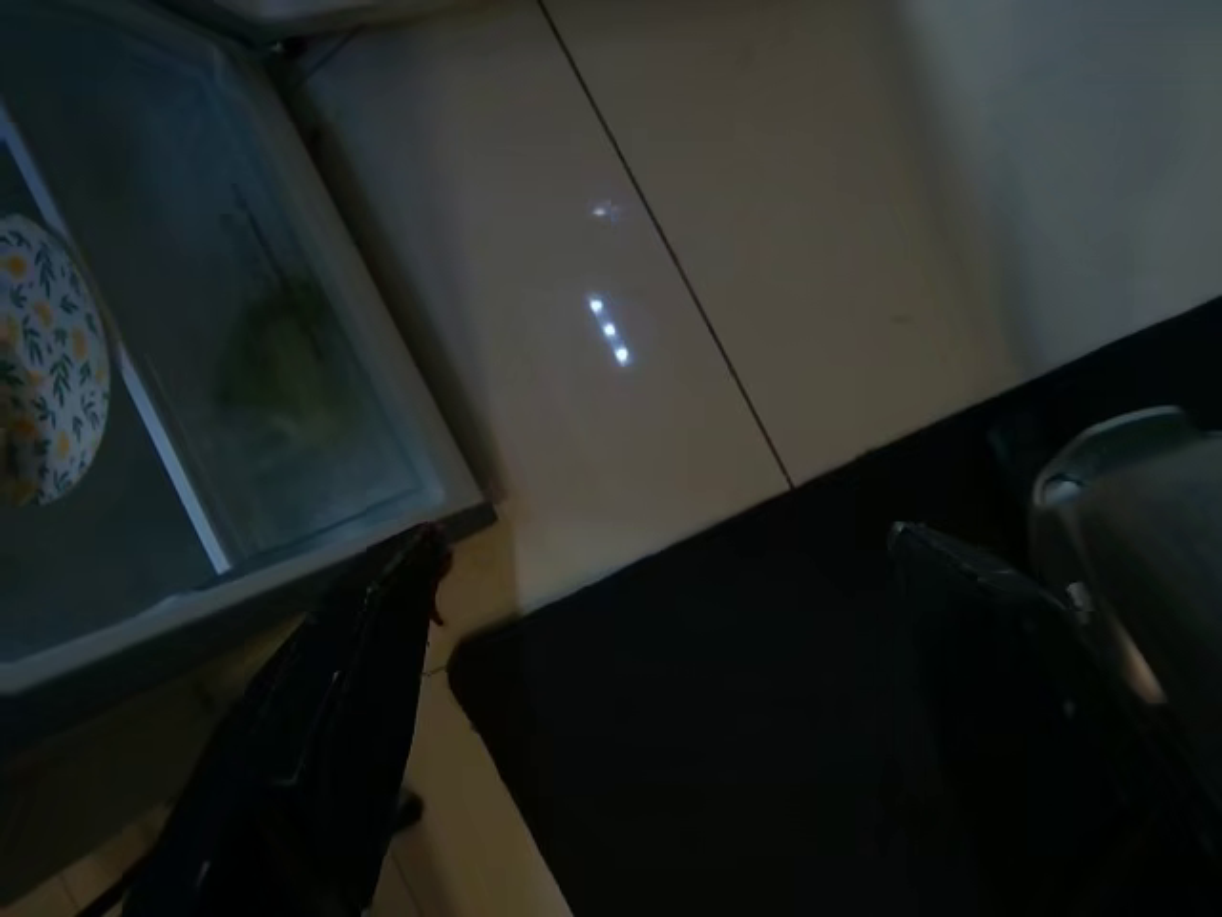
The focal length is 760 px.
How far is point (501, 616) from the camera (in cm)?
76.1
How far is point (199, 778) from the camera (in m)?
0.067
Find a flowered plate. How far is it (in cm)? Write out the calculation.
Location: (52, 335)
Edge pixels: (55, 239), (55, 499)
Size in the image = 499 - 239 = 260 px
Actual size ≈ 16.4 cm
Depth = focal length × actual size / size in the image = 760 × 16.4 / 260 = 47.9 cm
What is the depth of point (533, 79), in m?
0.678
